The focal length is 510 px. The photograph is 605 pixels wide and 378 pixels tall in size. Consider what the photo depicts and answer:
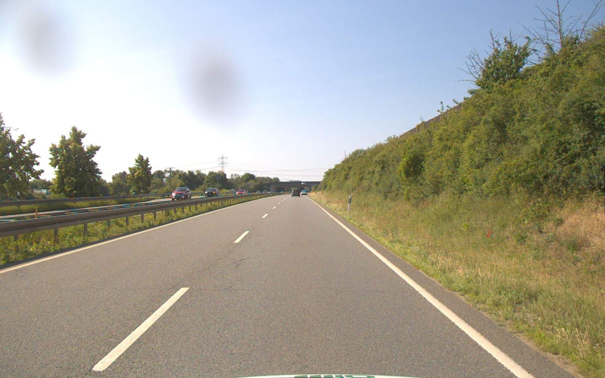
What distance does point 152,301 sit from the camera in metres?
6.78

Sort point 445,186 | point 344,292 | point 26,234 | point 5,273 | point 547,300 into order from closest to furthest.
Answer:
point 547,300, point 344,292, point 5,273, point 26,234, point 445,186

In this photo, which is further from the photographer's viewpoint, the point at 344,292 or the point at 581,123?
the point at 581,123

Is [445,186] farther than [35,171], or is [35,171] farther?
[35,171]

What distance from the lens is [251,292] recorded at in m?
7.39

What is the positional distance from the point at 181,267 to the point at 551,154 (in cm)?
954

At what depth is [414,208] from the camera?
25864 millimetres

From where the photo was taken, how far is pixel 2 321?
5.81 metres

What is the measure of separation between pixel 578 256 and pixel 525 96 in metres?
8.72

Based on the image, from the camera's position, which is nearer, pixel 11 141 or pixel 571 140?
pixel 571 140

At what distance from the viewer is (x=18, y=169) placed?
36.7 meters

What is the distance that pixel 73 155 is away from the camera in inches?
2016

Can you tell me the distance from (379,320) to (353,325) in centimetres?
38

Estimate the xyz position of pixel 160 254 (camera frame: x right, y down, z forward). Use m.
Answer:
(-3.33, 1.49, 11.55)

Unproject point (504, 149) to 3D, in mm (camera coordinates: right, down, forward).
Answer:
(5898, -1057, 15276)

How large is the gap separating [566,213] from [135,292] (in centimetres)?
1019

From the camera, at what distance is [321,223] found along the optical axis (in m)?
22.0

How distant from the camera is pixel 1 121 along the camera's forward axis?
37.0 meters

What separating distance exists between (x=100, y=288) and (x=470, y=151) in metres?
16.3

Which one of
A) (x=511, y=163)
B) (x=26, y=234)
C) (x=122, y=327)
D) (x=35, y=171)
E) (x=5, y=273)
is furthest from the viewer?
(x=35, y=171)

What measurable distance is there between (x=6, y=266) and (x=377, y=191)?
3084 cm

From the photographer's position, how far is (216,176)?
52.0 meters

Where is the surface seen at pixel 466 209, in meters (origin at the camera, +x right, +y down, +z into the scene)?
(5.73, 0.81, 18.31)
